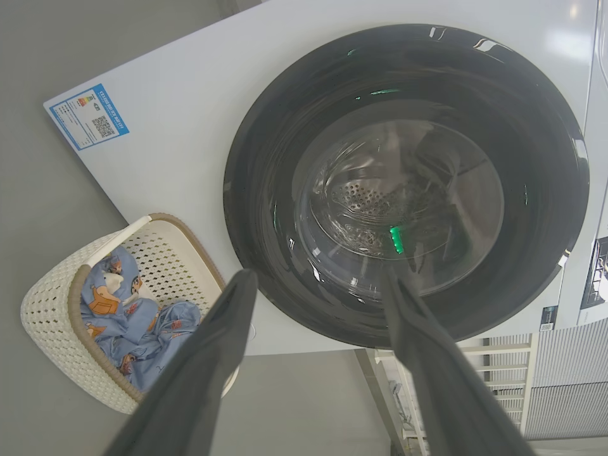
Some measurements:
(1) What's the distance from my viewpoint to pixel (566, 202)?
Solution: Looks like 33 cm.
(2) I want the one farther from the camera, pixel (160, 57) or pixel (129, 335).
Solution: I'd go with pixel (129, 335).
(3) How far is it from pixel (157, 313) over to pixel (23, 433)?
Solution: It comes to 21 cm.
